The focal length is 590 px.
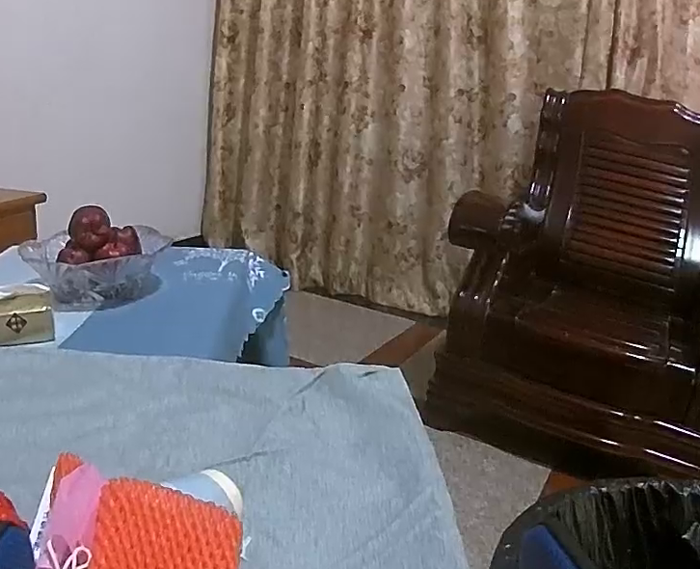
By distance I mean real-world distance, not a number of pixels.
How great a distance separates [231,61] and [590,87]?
63.15 inches

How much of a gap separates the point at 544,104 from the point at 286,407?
1.620 meters

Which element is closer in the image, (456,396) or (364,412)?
(364,412)

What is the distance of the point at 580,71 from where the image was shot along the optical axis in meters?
1.907

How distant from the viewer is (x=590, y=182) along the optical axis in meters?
1.846

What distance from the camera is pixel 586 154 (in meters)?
1.850

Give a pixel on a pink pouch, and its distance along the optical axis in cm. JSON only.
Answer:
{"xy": [67, 538], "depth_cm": 28.8}

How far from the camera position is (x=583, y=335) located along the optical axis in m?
1.382

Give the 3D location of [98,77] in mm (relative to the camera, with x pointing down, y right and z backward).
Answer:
(-848, -958, -2104)

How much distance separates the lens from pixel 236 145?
2.708 meters

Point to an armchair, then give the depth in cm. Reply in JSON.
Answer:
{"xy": [612, 292], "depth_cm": 180.1}

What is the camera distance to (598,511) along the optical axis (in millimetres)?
480

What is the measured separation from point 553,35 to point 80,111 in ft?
5.826

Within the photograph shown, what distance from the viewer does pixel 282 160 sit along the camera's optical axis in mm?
2606

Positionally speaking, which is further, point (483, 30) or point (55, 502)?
point (483, 30)

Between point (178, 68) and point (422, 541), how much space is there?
2518 mm

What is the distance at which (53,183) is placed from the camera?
2.022 metres

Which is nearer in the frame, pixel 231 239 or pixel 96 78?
pixel 96 78

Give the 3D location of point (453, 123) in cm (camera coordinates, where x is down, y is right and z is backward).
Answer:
(-63.5, 41.3, -226.2)

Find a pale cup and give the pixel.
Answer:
(212, 490)
